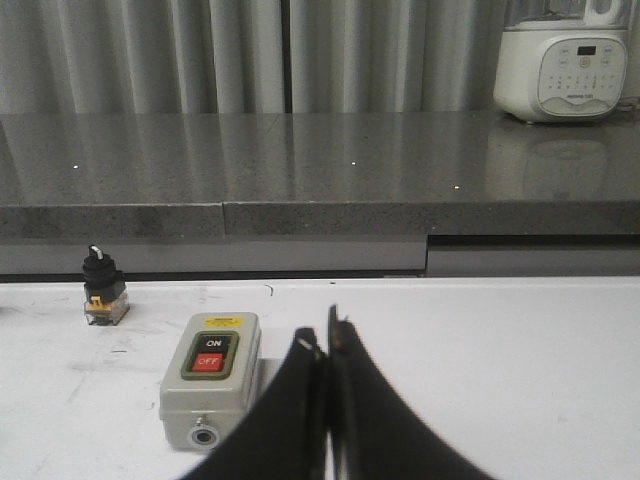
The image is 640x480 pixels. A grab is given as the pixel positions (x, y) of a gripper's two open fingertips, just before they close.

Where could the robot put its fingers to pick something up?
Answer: [[154, 389], [272, 404]]

